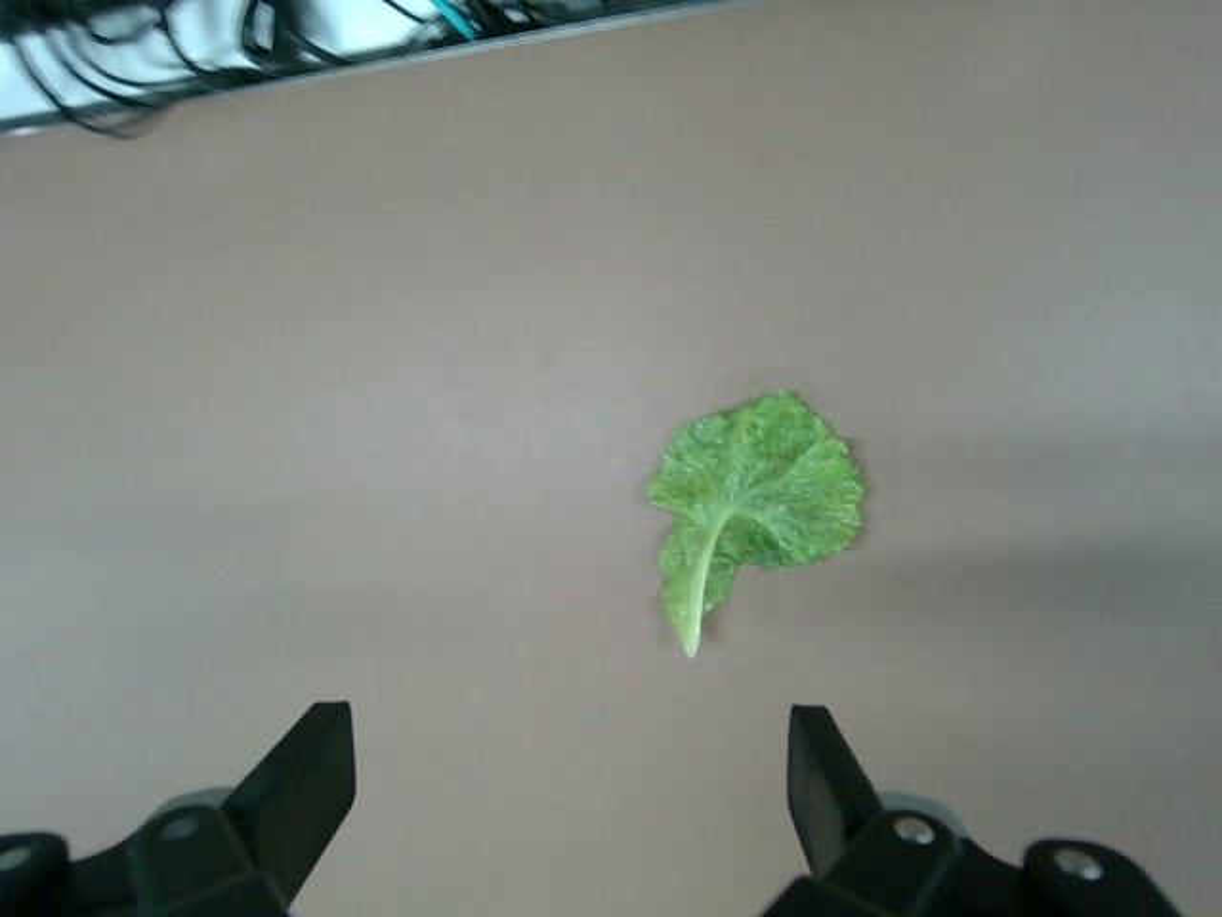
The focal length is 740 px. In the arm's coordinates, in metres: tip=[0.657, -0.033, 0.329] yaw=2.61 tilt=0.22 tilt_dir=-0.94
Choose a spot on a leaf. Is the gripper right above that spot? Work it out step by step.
Leaf: at (760, 488)
Spot straight below the gripper: (704, 562)
Offset right in the picture ≈ 0.036 m
Offset up in the picture ≈ 0.047 m
Picture right, in the arm's axes = (cos(yaw), sin(yaw)) = (cos(2.61), sin(2.61)) = (-0.862, 0.507)
Picture up, in the arm's axes = (-sin(yaw), cos(yaw)) = (-0.507, -0.862)
Move = offset right × picture right + offset up × picture up = 0.036 × (-0.862, 0.507) + 0.047 × (-0.507, -0.862) = (-0.055, -0.022) m
Goal = tip + move = (0.657, -0.033) + (-0.055, -0.022) = (0.602, -0.055) m
Length of the move = √((-0.055)² + (-0.022)²) = 0.059 m
Lined up (within 0.02 m)? 0.059 ≥ 0.02, so no
